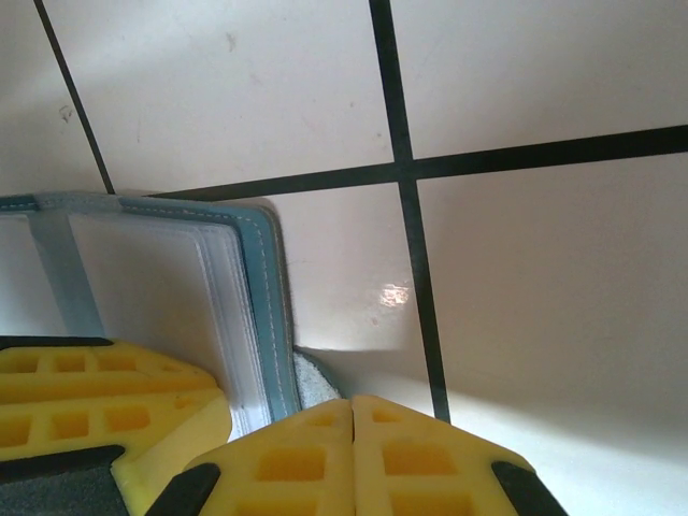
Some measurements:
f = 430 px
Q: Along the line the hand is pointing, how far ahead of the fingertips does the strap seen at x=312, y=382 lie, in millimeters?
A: 23 millimeters ahead.
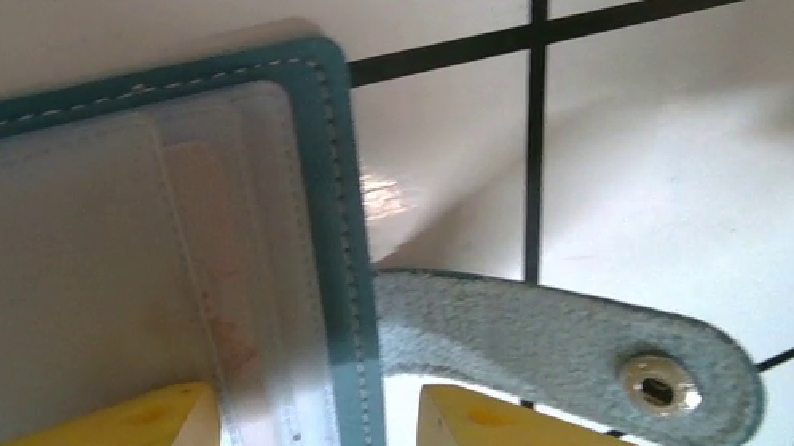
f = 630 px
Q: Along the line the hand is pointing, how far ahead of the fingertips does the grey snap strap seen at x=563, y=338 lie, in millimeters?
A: 8 millimeters ahead.
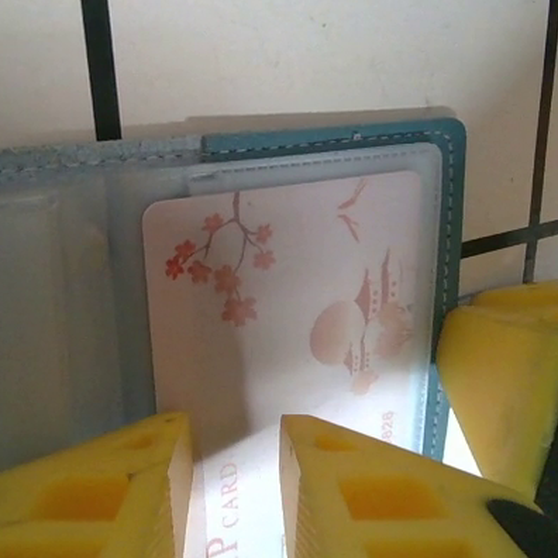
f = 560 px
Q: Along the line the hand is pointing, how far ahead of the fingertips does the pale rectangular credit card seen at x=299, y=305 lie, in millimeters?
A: 20 millimeters ahead.
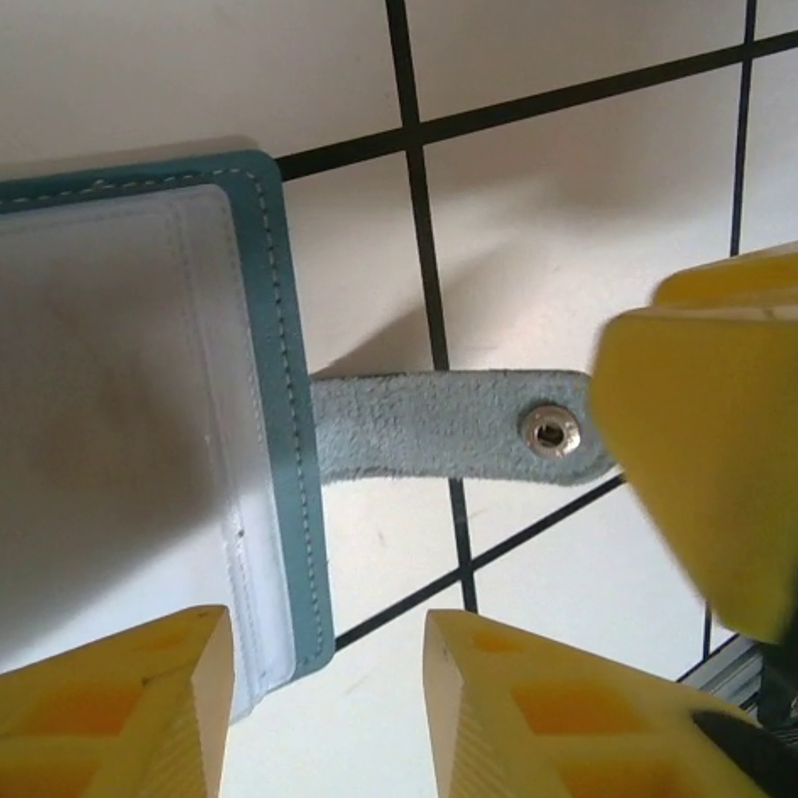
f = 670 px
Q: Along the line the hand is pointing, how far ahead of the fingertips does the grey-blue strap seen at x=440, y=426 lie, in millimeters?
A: 38 millimeters ahead.
